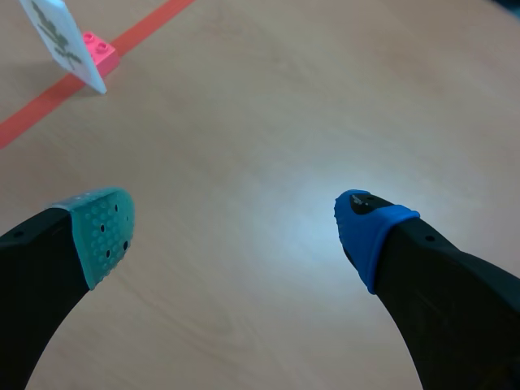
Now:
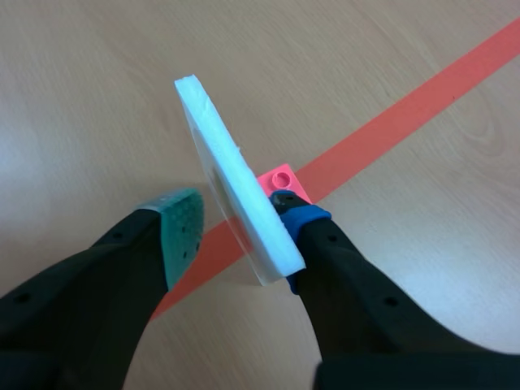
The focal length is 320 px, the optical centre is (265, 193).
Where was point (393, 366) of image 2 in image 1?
on the gripper
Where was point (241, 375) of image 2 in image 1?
[97, 133]
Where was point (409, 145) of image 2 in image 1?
[174, 22]
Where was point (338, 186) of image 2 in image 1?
[137, 46]
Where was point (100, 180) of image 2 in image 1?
out of view
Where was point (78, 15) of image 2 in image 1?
out of view
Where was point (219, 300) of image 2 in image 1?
[79, 104]
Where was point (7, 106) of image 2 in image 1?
out of view
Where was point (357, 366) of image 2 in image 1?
on the gripper
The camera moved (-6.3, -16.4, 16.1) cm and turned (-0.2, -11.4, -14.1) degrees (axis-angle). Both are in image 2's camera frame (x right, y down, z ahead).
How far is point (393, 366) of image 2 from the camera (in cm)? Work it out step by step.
Same point in image 1: it moves with the camera, so can't triangulate
Estimated depth ≈ 4.5 cm
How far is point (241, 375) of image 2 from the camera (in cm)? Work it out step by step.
Same point in image 1: (97, 133)
Lens distortion: small
Without the rotation = (97, 133) rotated by (0.2, 11.4, 14.1) degrees = (189, 107)
Shift in y = 107 - 375 = -268 px
Pixels from centre = 107 - 193 = -86 px
Depth = (focal length * move down - pixels from centre * move ahead) / shift = (320 * (-16.4) - (-86) * 16.1) / (-268) = (-5248 - (-1384.6)) / (-268) = -3863.4 / (-268) = 14.4 cm
